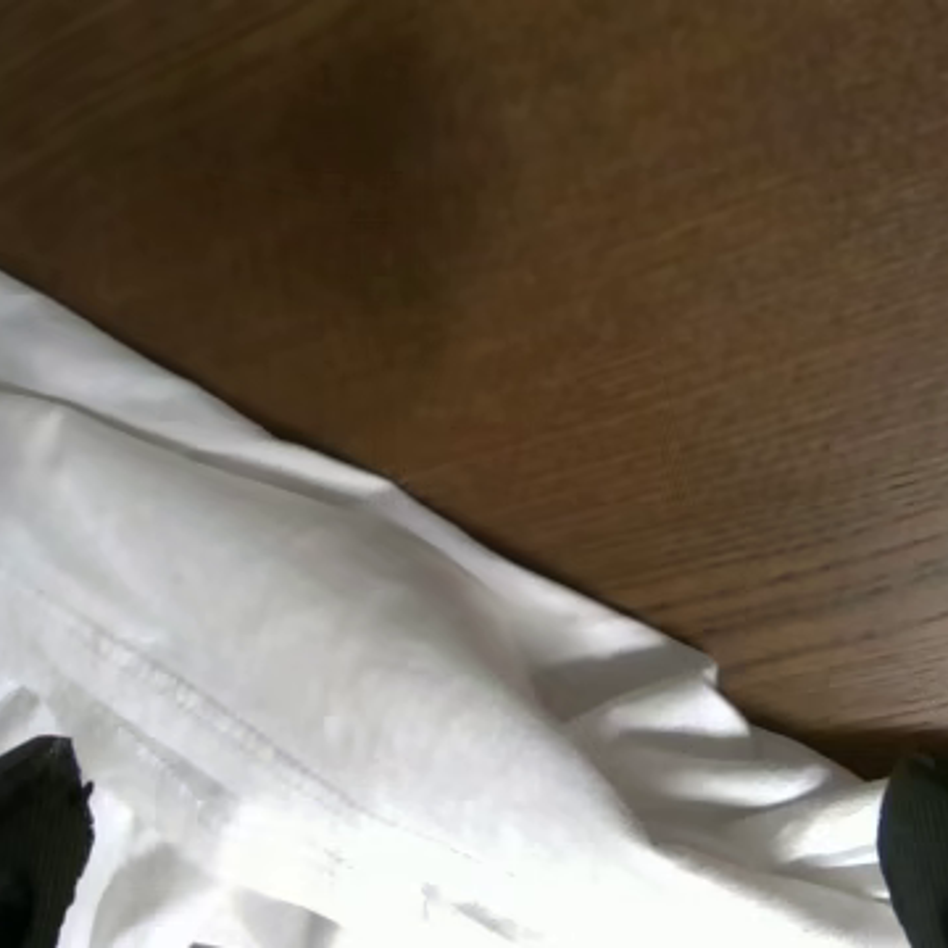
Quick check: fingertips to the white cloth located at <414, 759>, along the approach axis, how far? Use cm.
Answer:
Something like 9.1 centimeters.
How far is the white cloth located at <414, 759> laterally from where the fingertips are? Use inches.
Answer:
It comes to 0.7 inches left.
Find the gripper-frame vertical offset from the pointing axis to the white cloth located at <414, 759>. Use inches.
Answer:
The gripper should go 3.2 inches down.
